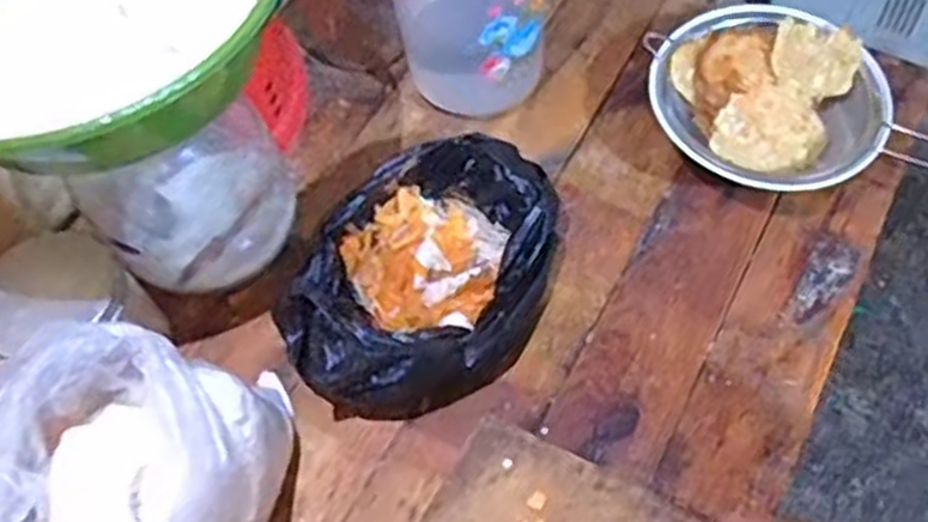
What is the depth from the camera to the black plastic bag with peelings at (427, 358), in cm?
66.6
